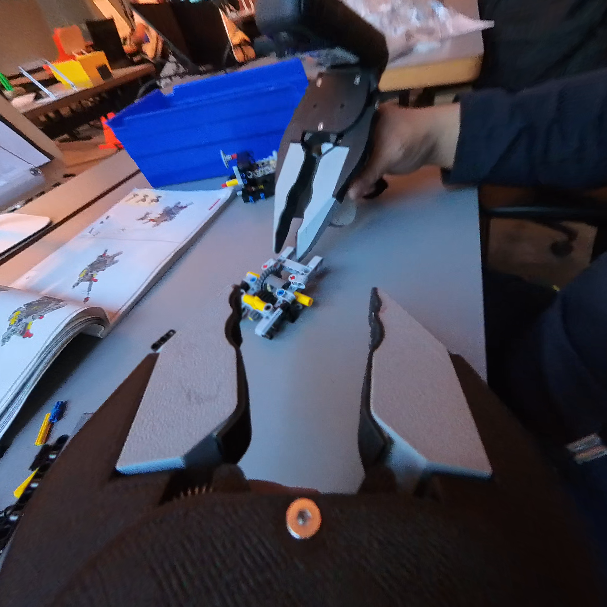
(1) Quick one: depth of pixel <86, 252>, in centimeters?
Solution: 37.5 cm
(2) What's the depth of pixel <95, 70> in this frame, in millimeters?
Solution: 1851 mm
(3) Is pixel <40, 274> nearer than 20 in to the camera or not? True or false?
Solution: true
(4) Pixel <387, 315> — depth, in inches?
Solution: 4.2 in
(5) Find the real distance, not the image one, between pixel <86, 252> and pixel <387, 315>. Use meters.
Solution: 0.411 m
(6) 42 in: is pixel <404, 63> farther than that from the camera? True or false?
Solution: false
